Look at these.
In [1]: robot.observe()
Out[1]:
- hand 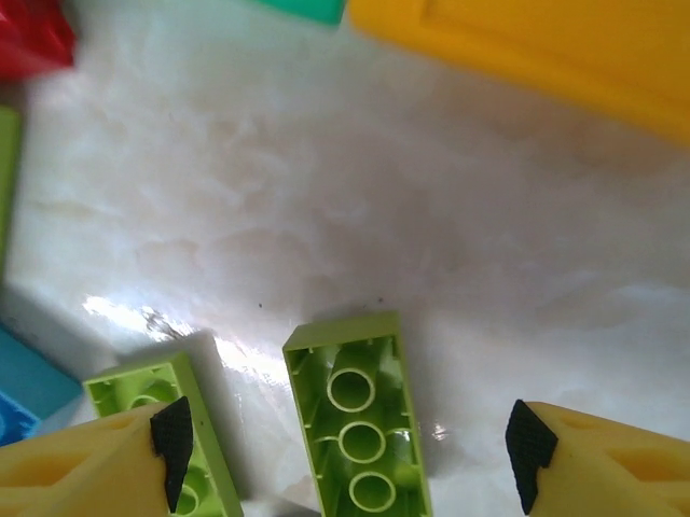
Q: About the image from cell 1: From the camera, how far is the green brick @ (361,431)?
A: approx. 0.125 meters
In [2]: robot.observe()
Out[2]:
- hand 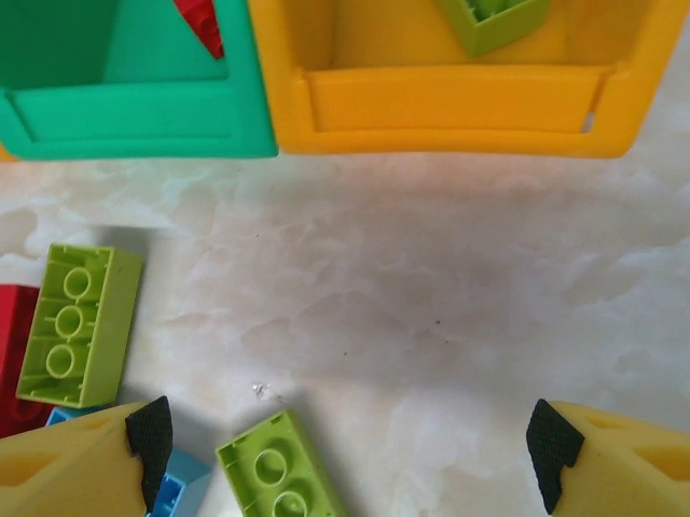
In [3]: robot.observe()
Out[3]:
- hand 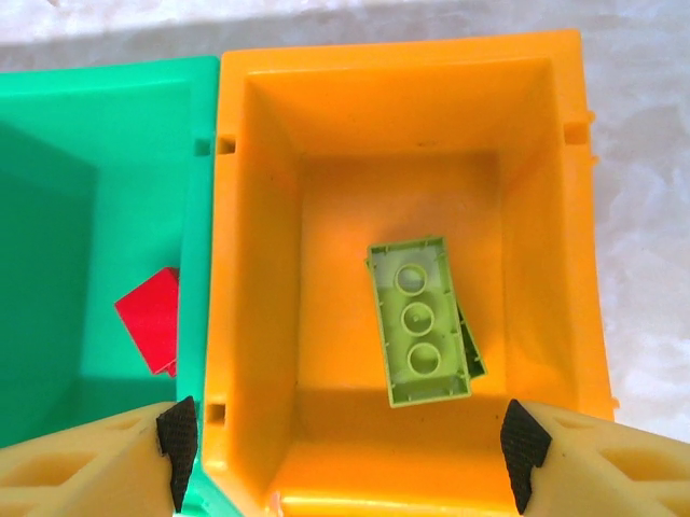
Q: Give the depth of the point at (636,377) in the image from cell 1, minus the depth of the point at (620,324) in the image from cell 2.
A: -0.024 meters
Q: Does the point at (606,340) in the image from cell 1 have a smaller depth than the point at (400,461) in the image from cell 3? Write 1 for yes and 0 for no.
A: 1
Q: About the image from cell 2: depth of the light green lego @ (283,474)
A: approx. 0.157 meters
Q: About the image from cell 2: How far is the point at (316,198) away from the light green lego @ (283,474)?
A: approx. 0.111 meters
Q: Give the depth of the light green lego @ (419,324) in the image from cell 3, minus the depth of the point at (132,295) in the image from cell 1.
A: 0.029 meters
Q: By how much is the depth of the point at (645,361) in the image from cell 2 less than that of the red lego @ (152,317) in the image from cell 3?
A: 0.041 meters
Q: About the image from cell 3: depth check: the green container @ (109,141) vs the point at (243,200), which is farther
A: the green container @ (109,141)
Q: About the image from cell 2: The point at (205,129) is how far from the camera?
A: approx. 0.160 meters
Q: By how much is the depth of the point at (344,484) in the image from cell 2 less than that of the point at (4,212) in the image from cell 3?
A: 0.025 meters
